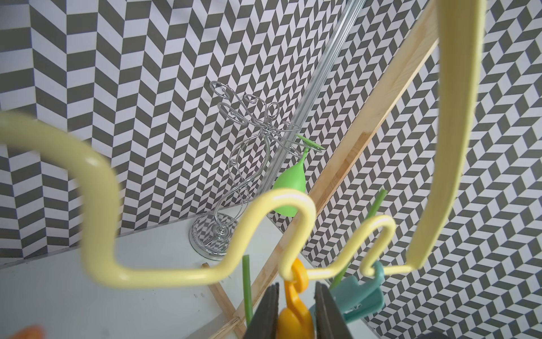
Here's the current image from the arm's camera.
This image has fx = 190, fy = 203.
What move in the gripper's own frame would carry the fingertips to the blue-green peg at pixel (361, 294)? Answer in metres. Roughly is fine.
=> right: 0.04 meters; down: 0.01 meters; forward: 0.01 meters
